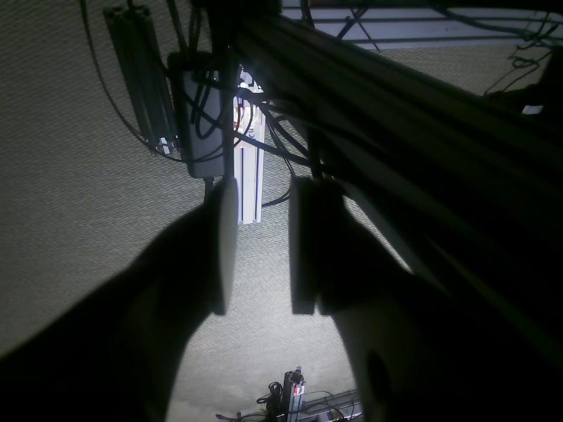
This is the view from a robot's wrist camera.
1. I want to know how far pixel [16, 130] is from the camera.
It's about 19.5 in away.
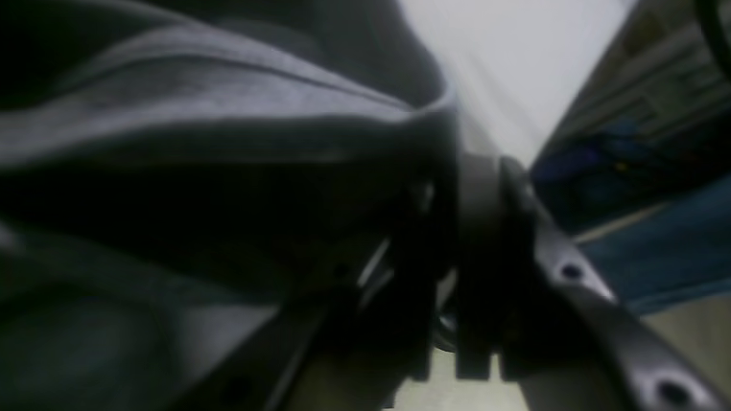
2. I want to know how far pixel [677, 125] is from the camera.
It's about 27.1 in away.
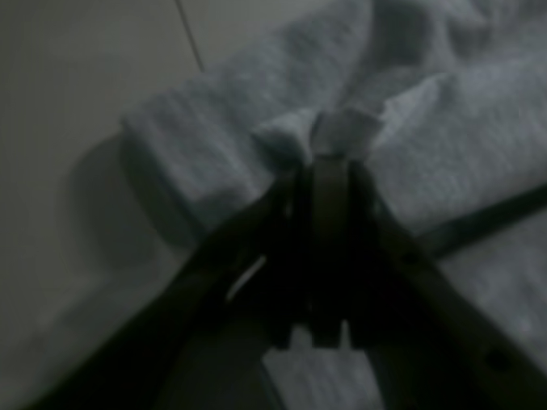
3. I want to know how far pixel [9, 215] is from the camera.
It's about 5.7 in away.
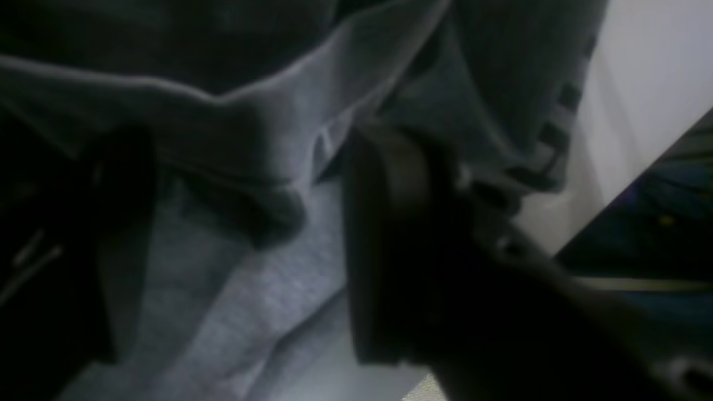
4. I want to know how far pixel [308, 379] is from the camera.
It's about 6.9 in away.
